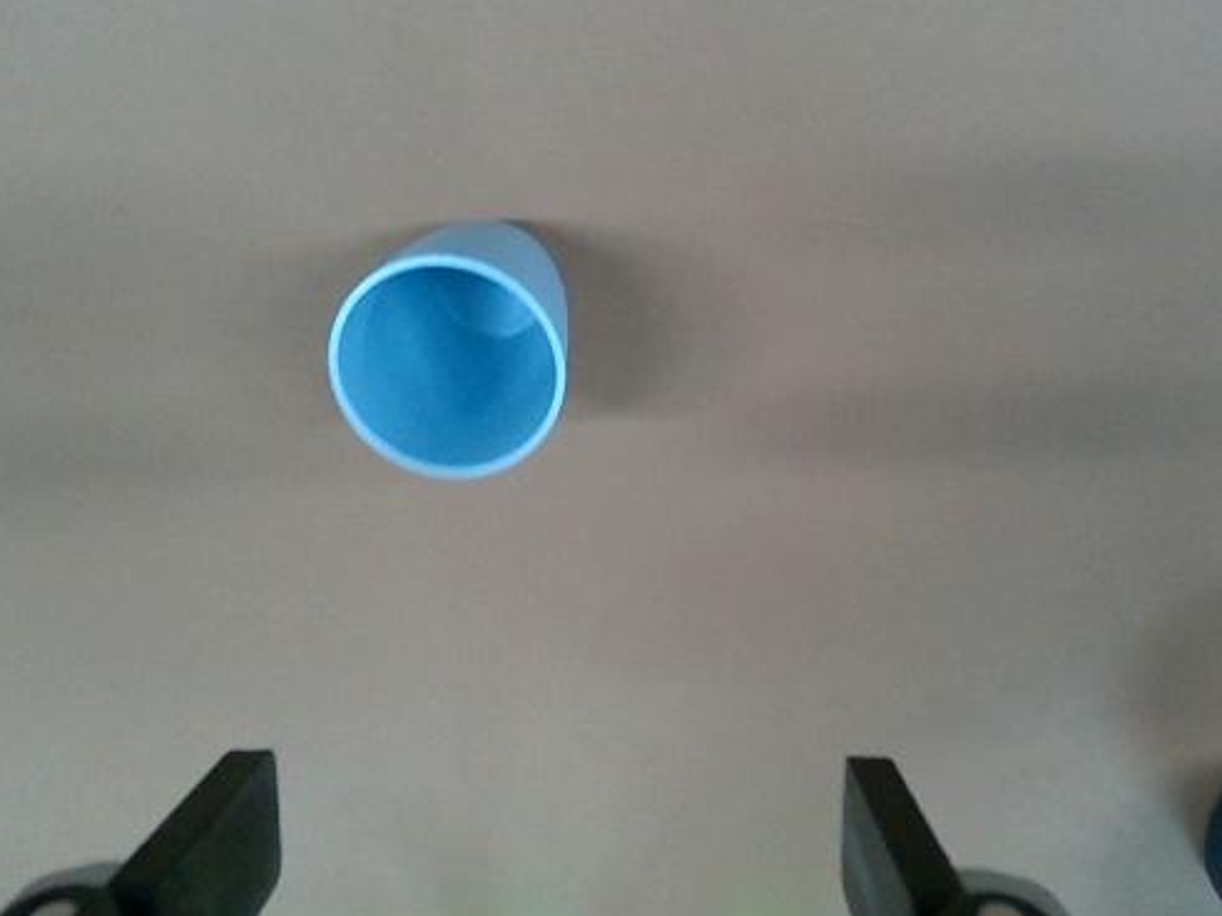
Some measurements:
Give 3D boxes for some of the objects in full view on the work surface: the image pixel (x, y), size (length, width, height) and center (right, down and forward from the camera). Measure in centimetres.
blue plastic cup: [449, 359], [8.0, 7.6, 9.8], [-5.4, -5.2, 36.7] cm

